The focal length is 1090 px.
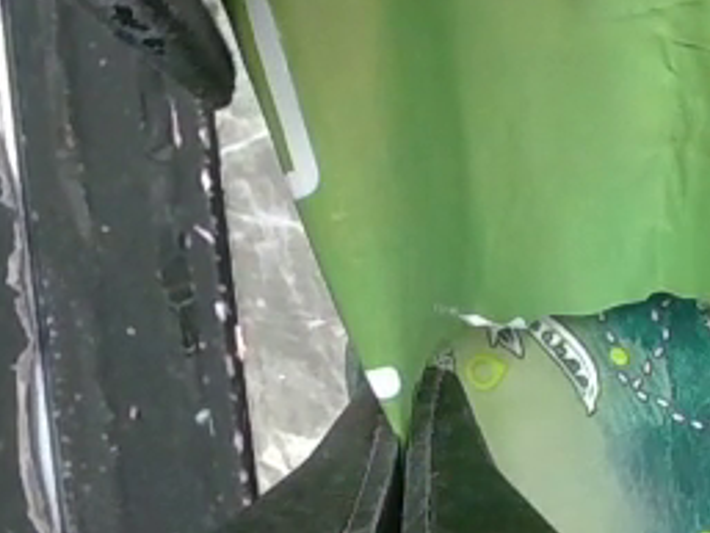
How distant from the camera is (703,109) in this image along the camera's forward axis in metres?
0.149

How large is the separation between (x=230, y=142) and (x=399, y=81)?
0.207 metres

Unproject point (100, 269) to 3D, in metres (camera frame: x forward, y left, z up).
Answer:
(0.334, 0.076, -0.001)

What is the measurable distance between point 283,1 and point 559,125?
0.161ft

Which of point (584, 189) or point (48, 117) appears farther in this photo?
point (48, 117)

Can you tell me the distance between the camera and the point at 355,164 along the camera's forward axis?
11.6cm

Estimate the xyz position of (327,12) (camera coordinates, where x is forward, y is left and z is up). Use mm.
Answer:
(115, 3, 27)

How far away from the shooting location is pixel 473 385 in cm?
15.4

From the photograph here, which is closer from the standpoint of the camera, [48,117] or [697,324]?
[697,324]

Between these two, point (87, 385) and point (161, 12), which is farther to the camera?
point (87, 385)

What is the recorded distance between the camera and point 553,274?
153mm

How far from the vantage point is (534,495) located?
0.156m

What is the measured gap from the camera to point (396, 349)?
117mm

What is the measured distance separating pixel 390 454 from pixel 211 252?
8.63 inches

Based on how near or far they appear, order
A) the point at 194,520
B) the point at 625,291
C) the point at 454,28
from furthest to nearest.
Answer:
the point at 194,520, the point at 625,291, the point at 454,28

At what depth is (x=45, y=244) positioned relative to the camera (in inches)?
13.35

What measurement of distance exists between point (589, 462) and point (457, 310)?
36 mm

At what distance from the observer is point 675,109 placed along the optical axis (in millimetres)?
150

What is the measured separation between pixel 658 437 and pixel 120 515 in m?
0.215

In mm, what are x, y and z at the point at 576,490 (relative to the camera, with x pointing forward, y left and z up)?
(157, -33, -33)

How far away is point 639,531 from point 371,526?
80 millimetres

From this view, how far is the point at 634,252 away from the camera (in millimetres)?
155

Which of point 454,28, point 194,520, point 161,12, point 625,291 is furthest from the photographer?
point 194,520
